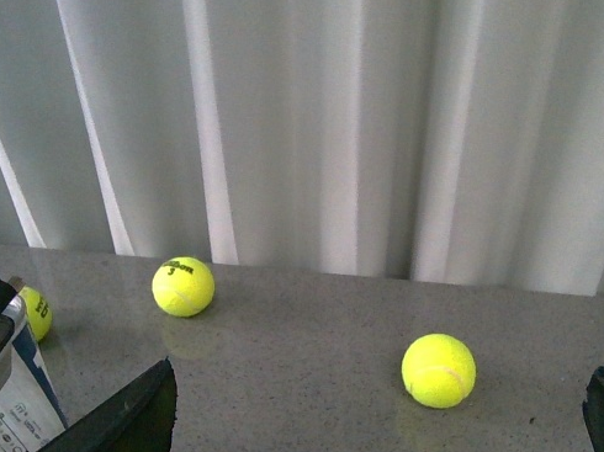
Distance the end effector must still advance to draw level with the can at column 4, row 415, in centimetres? About 8.9 cm, forward only.
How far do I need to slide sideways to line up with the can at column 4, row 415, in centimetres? Roughly 16.5 cm left.
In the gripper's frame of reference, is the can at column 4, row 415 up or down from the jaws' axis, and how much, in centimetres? The gripper should go 10.8 cm down.
